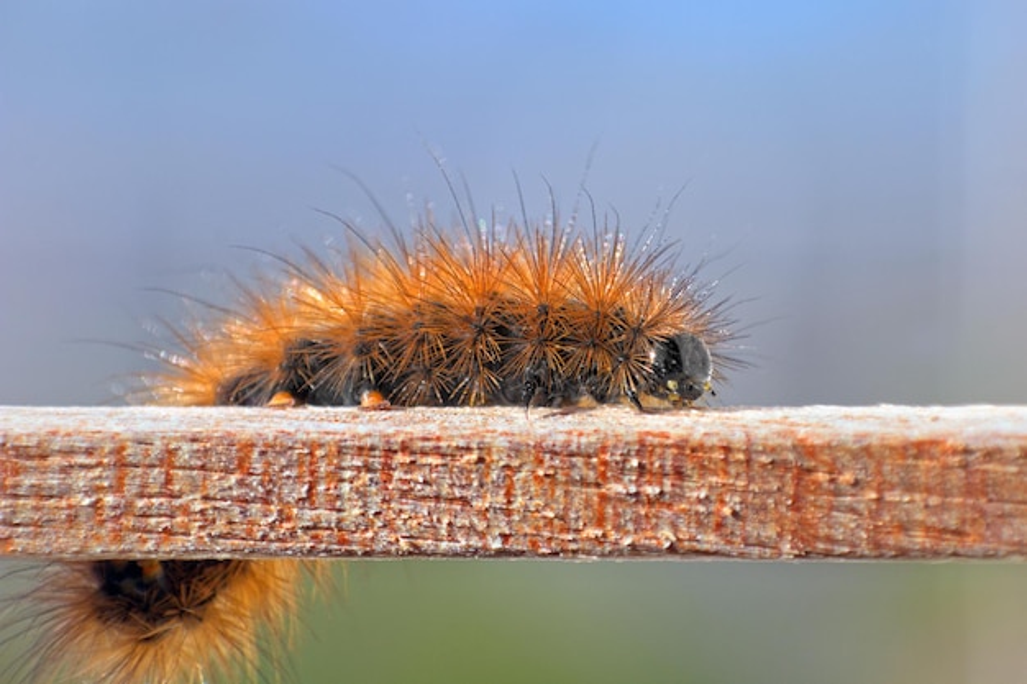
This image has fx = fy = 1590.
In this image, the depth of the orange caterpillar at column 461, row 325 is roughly 4.1 in.
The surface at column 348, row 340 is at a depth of 4.3 in.
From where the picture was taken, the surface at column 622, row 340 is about 3.9 in away.
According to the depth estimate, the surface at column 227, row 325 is 4.7 in from the camera.
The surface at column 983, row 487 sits 3.1 in from the camera.
